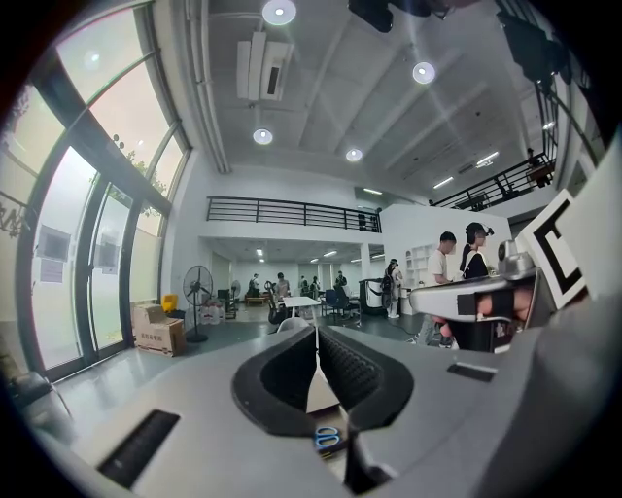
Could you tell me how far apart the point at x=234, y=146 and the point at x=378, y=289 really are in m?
6.46 metres
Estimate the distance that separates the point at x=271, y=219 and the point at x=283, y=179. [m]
1.49 metres
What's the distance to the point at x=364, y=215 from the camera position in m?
5.27 metres
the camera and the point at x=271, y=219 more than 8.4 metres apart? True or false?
false
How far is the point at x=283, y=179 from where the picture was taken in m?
4.51 metres
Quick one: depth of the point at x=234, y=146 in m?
4.11 metres
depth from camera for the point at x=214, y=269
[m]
4.67 metres
